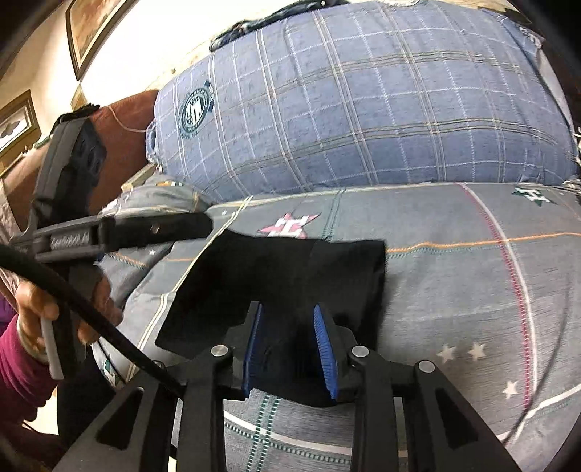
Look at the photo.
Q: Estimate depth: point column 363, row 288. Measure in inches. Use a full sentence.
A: The depth of point column 363, row 288 is 6.2 inches.
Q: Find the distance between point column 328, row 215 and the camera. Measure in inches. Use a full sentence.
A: Point column 328, row 215 appears at a camera distance of 13.5 inches.
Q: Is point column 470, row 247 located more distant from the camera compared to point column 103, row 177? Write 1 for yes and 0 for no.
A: 0
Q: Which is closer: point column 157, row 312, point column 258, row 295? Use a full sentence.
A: Comparing how far point column 157, row 312 and point column 258, row 295 are from the camera, the nearer is point column 258, row 295.
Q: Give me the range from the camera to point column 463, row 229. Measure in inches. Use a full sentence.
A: Along the camera's viewing axis, point column 463, row 229 is 8.5 inches out.
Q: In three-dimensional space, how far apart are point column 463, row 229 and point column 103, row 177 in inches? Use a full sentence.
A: The segment joining point column 463, row 229 and point column 103, row 177 has a length of 36.4 inches.
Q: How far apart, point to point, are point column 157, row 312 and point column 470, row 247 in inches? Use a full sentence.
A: The real-world distance between point column 157, row 312 and point column 470, row 247 is approximately 17.2 inches.
